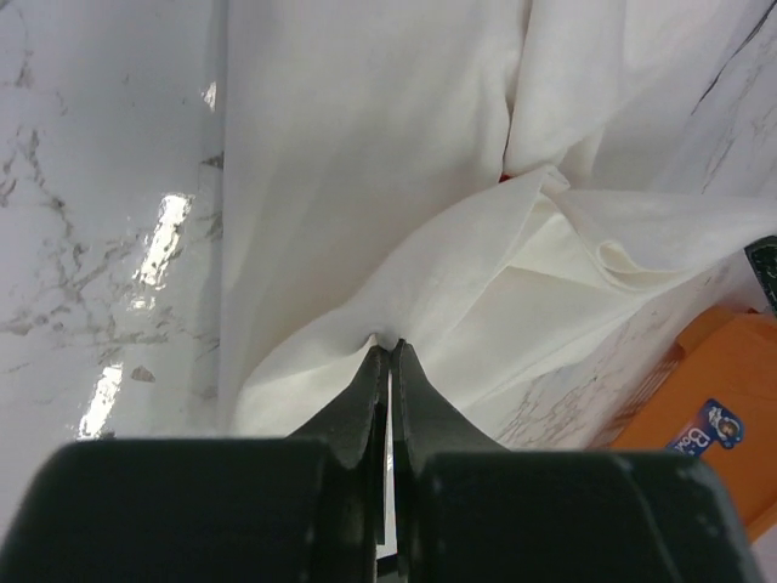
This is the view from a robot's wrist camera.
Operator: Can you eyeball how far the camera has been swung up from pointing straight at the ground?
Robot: approx. 49 degrees
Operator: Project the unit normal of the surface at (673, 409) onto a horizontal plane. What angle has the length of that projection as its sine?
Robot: approx. 84 degrees
